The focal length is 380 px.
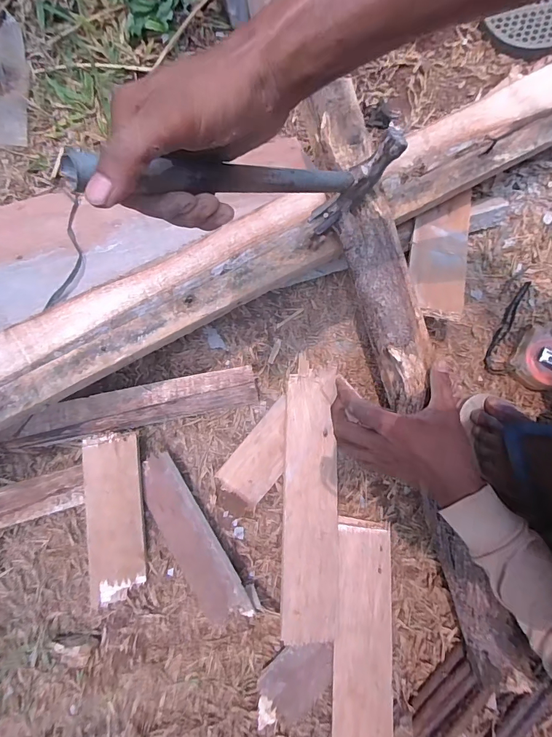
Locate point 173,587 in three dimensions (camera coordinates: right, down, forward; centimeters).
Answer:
(-14.3, 30.6, 52.9)

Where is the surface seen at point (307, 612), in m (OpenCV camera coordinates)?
(0.041, 0.312, 0.484)

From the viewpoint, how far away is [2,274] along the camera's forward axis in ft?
1.680

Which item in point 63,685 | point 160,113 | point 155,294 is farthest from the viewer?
point 63,685

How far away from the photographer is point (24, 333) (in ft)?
1.430

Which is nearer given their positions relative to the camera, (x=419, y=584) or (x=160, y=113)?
(x=160, y=113)

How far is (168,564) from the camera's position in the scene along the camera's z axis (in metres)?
0.534

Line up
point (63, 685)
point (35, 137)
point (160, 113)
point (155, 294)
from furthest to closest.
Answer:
point (35, 137), point (63, 685), point (155, 294), point (160, 113)

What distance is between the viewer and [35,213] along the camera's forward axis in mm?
564

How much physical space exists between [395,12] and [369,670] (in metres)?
0.638

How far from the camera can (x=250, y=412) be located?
57.7 cm

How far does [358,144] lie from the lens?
442 mm

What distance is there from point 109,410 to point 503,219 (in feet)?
2.241

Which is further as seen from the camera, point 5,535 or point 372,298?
point 5,535

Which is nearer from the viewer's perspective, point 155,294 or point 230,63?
point 230,63

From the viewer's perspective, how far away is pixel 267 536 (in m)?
0.539

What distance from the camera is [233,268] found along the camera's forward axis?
1.540 feet

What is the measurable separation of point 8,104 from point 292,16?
766 millimetres

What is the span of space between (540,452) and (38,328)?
0.642m

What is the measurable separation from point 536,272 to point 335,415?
0.423 meters

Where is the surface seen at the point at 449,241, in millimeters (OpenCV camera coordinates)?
(246, -181, 538)

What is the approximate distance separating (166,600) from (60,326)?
0.391m

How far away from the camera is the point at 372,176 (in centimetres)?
40.4
